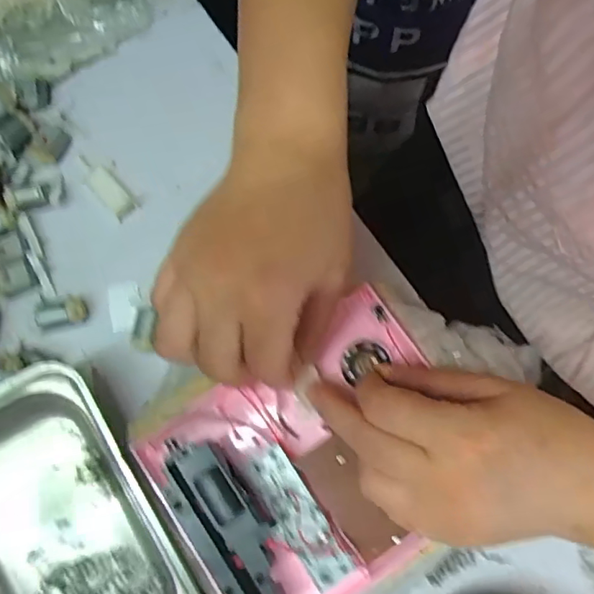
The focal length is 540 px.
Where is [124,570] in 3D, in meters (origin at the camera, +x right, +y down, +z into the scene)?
(-0.101, 0.159, 0.312)

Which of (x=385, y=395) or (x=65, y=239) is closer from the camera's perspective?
(x=385, y=395)

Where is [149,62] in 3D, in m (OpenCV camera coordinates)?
(-0.107, -0.171, 0.390)

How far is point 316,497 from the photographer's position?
296 mm

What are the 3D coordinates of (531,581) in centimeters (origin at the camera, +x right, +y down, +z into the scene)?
(13.9, 16.8, 31.6)

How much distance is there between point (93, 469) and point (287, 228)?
0.640ft

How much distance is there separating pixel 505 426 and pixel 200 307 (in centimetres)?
14.4

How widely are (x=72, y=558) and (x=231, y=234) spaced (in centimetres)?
21.7

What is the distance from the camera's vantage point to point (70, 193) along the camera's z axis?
1.209 ft

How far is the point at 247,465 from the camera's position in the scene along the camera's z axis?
29.5cm

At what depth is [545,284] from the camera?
32.9cm

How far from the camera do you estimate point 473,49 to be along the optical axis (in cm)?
32.4

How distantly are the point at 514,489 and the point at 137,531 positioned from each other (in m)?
0.210

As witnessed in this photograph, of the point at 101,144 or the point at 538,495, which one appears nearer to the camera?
the point at 538,495

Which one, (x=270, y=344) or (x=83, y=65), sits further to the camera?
(x=83, y=65)

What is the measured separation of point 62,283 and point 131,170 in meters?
0.090

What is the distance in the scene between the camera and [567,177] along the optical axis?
243mm

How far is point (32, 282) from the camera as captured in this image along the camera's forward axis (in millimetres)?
349

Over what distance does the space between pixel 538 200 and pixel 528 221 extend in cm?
2.0

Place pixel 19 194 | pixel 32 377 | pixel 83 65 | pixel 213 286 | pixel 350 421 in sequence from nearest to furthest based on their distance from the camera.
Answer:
pixel 213 286
pixel 350 421
pixel 32 377
pixel 19 194
pixel 83 65

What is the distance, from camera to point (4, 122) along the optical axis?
1.175 ft

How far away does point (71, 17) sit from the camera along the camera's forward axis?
0.383m

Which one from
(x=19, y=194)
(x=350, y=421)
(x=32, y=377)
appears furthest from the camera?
(x=19, y=194)
